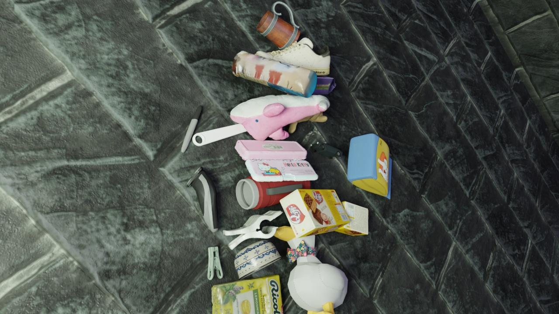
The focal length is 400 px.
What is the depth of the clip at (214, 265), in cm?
93.8
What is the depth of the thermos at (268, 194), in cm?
104.9
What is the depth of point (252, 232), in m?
0.928
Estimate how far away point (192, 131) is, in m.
0.984
